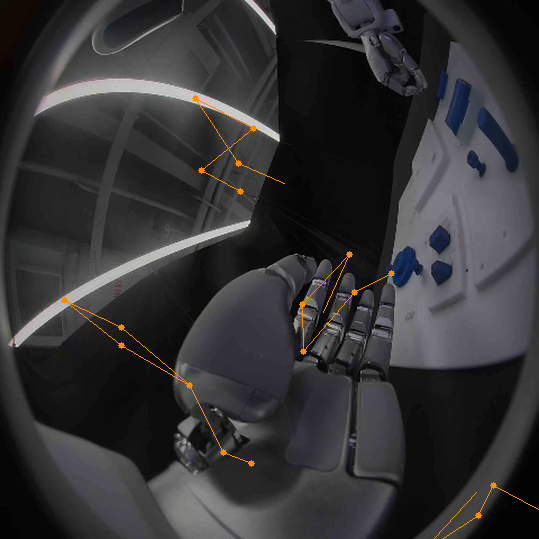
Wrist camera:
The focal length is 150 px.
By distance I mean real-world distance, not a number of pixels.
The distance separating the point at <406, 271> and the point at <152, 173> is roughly 2.72 m.
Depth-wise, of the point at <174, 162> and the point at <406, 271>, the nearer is the point at <406, 271>.
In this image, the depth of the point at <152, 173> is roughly 1.69 m.
